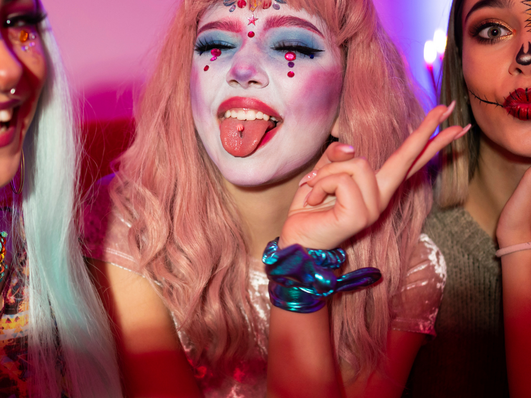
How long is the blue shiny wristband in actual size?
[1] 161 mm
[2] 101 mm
2
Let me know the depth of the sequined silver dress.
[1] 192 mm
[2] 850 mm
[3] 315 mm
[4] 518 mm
2
